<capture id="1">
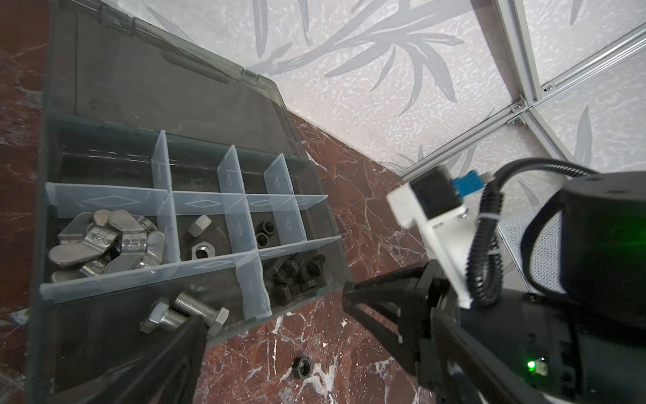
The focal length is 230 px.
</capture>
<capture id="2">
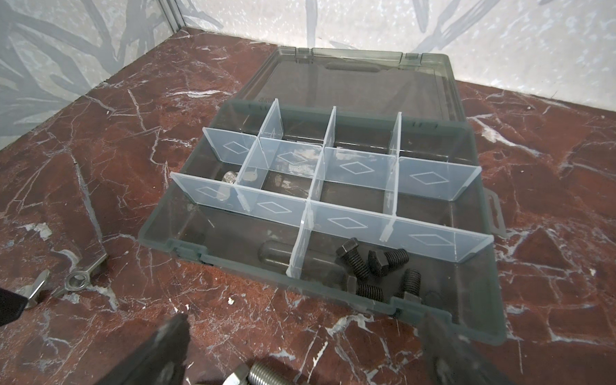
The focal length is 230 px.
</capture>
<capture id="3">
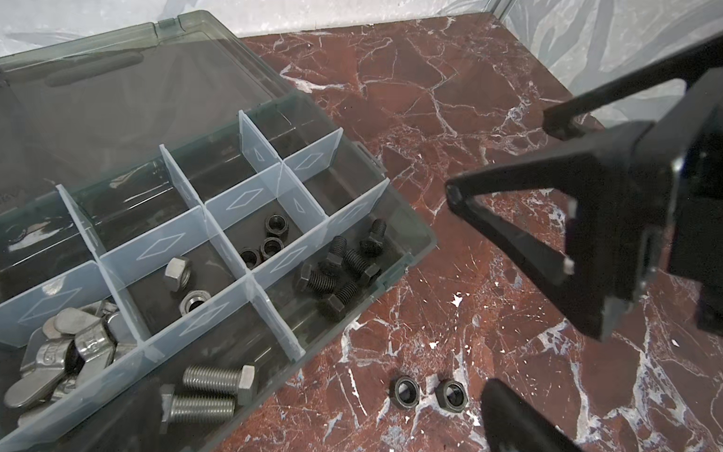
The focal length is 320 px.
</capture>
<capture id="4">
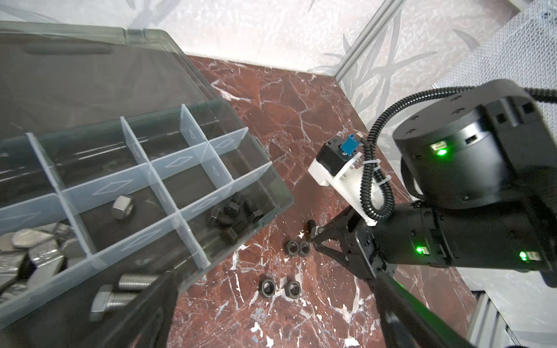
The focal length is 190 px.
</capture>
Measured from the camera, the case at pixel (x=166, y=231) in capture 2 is 24 centimeters away.
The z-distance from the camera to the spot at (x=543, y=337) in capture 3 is 33 centimeters.
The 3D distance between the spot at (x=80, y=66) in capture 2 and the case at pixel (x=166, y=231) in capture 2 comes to 50 centimeters.
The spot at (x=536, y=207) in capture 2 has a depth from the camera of 25 centimeters.
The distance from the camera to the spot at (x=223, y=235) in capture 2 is 26 centimeters.
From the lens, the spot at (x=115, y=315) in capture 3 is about 19 centimeters away.
